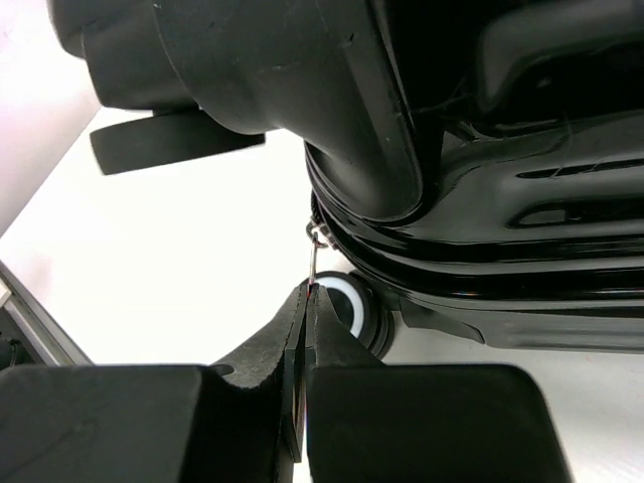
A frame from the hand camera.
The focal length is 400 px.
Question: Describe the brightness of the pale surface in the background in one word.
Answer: Bright

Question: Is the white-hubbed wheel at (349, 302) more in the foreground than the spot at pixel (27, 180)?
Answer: Yep

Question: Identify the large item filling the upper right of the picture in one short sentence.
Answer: It is a shiny black ridged object, which looks like a hard-shell suitcase.

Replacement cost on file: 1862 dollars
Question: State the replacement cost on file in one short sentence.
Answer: The replacement cost on file is 1862 dollars.

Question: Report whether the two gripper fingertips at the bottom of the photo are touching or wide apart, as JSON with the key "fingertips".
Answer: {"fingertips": "touching"}

